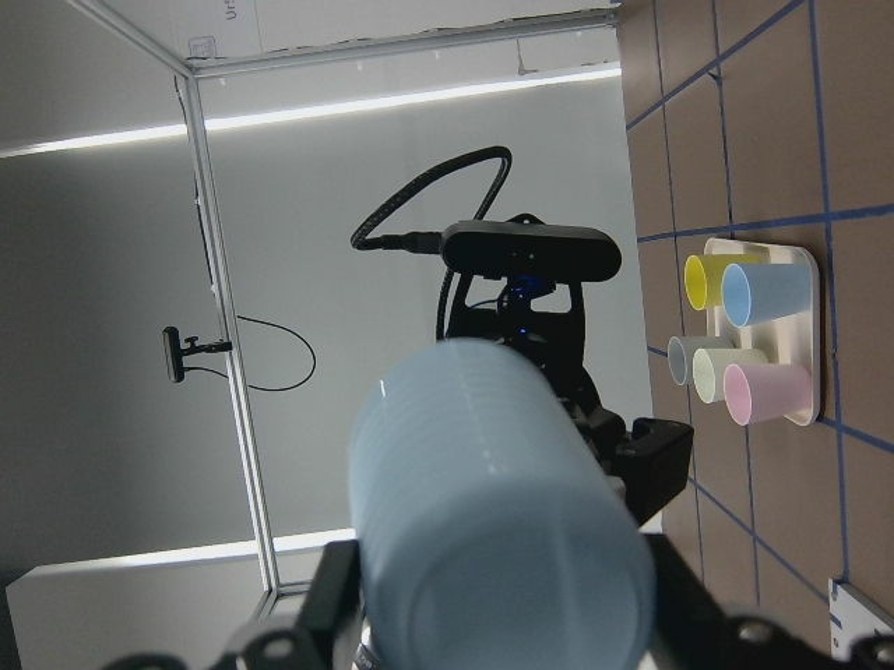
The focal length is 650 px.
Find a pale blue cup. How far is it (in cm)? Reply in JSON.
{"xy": [761, 292], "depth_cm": 73.6}
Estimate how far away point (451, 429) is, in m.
0.150
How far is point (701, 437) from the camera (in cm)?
117.6
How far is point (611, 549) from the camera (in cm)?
12.4
